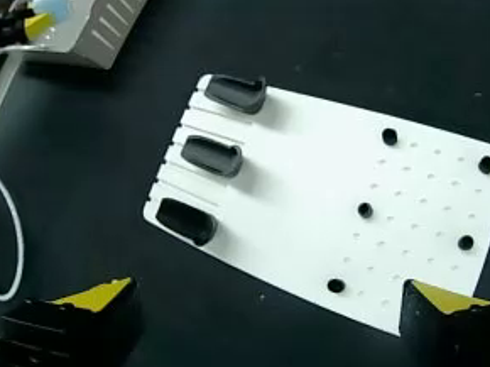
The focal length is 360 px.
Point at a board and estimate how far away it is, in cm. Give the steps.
Location: (299, 188)
Opposite edges: (297, 296), (351, 107)
Apparent span = sqrt((351 - 297)**2 + (296 - 107)**2) = 197 px
Physical span ~ 15.9 cm
Depth = focal length * physical span / apparent span = 360 * 15.9 / 197 = 29.1 cm
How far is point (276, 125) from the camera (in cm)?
31.2
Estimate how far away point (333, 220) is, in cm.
26.9
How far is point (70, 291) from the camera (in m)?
0.356
